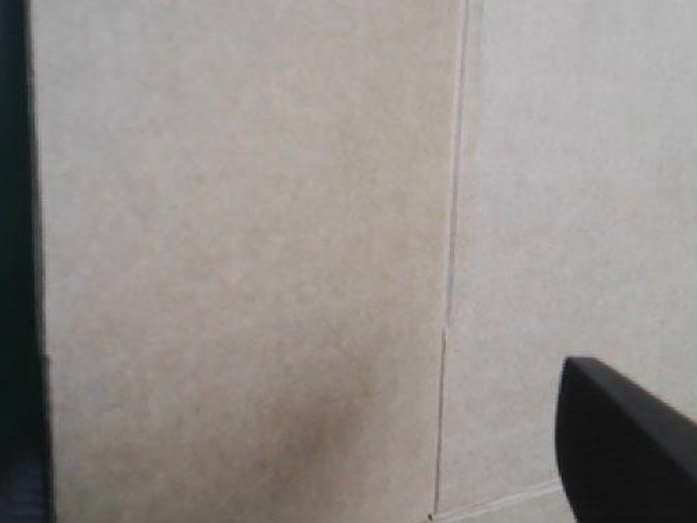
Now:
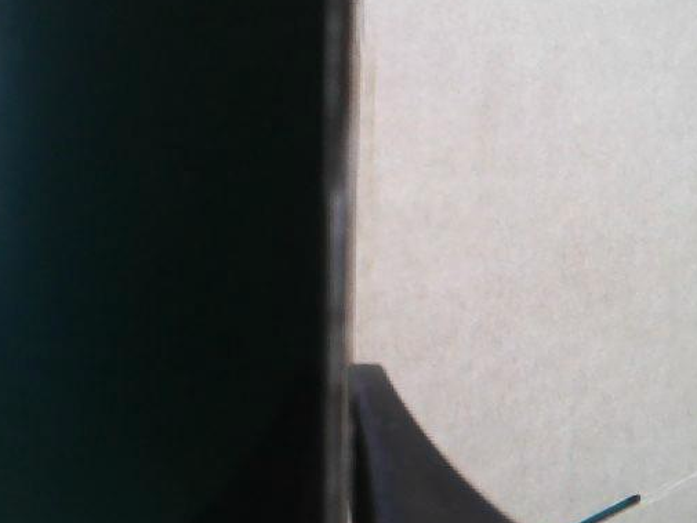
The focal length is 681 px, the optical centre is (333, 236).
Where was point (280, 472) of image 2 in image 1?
on the gripper
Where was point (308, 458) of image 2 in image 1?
on the gripper
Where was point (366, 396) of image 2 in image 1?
on the gripper
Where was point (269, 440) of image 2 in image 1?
on the gripper
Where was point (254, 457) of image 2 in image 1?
on the gripper
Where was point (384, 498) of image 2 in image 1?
on the gripper
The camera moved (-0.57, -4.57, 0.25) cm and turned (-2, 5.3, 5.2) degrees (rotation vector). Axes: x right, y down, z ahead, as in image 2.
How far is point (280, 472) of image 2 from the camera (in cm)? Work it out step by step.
Match in image 1: it moves with the camera, so can't triangulate
Depth by eye ~ 8.2 cm
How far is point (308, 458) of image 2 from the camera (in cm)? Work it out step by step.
Match in image 1: it moves with the camera, so can't triangulate
Depth by eye ~ 8.6 cm
